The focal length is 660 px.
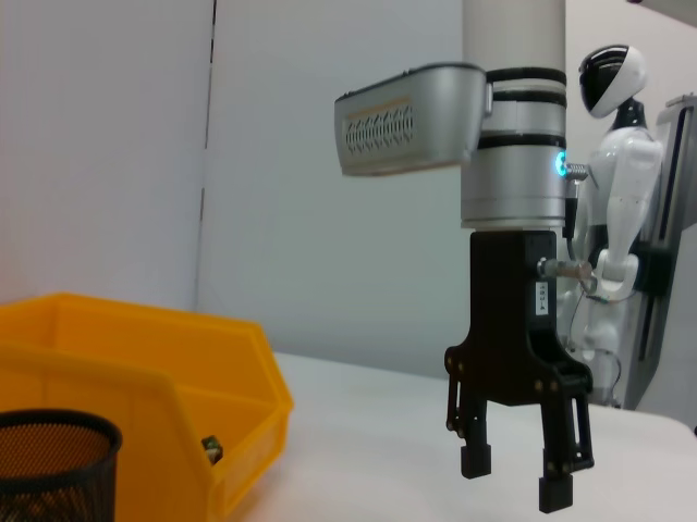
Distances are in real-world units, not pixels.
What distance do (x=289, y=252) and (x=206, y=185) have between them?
145mm

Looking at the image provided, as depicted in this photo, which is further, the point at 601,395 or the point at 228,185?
the point at 601,395

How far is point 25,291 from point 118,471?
0.703 feet

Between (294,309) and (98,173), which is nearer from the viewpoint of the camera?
(98,173)

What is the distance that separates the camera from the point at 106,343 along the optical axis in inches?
21.39

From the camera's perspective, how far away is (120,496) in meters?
0.419

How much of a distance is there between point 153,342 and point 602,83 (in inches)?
69.82

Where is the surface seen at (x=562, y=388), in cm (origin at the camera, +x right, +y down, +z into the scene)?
(11.7, 6.6, 35.3)

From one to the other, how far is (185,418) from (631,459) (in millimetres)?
447

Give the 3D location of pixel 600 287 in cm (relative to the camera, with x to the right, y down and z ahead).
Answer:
(70.3, 6.3, 181.0)

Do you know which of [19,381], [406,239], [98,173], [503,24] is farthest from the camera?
[406,239]

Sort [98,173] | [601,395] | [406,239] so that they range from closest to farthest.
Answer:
[98,173], [406,239], [601,395]

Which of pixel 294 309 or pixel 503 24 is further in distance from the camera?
pixel 294 309

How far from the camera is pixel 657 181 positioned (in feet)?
6.237

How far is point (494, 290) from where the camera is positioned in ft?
1.238

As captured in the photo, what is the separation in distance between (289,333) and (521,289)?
572 millimetres

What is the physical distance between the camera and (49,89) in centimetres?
55.3

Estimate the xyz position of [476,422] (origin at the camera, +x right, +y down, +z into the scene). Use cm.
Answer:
(8.6, 10.1, 42.3)

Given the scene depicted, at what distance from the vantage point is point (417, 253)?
86.4 centimetres

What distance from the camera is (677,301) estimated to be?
6.174 ft

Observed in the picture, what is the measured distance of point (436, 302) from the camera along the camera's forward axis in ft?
2.847

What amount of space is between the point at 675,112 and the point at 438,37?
1.355 meters

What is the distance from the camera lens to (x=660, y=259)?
186.7 centimetres
